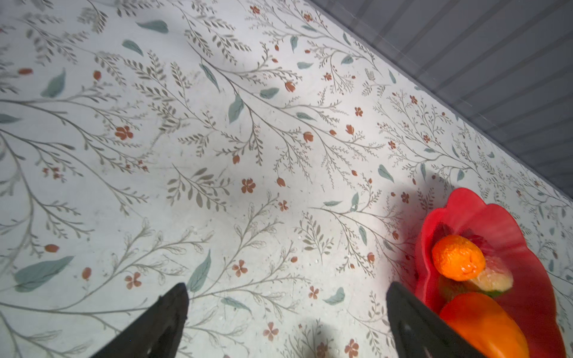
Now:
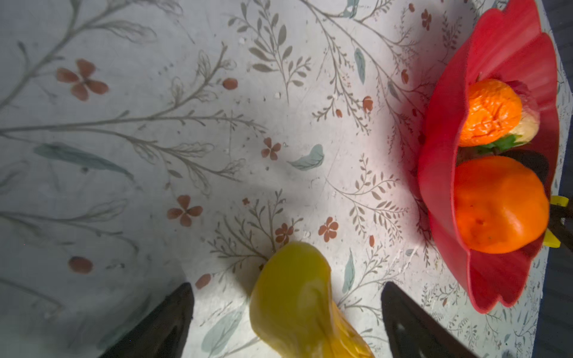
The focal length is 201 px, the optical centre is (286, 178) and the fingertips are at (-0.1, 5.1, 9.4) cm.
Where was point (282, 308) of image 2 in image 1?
out of view
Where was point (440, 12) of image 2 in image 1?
[415, 190]
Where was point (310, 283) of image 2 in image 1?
out of view
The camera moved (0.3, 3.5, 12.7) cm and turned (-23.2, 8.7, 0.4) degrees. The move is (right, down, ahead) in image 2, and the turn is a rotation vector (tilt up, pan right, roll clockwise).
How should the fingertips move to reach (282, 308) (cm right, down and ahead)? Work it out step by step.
In image 1: out of view, so can't triangulate
Depth by eye ≈ 9.3 cm
Right of the camera ≈ -0.2 cm
Down from the camera ≈ 5.6 cm
From the fingertips = (right, down, depth) - fingertips = (-0.2, 5.6, 9.3) - (-0.1, 5.1, 9.4) = (-0.1, 0.5, -0.1) cm
Between the fingers? yes
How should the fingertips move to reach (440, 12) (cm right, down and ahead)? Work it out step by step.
In image 1: (415, 190)
Lens distortion: small, but non-square pixels can throw off triangulation
Depth by eye ≈ 19.4 cm
Right of the camera ≈ 14.8 cm
Down from the camera ≈ -15.0 cm
From the fingertips = (right, down, depth) - fingertips = (14.8, -15.0, 19.4) - (-0.1, 5.1, 9.4) = (14.9, -20.1, 10.0) cm
Between the fingers? no
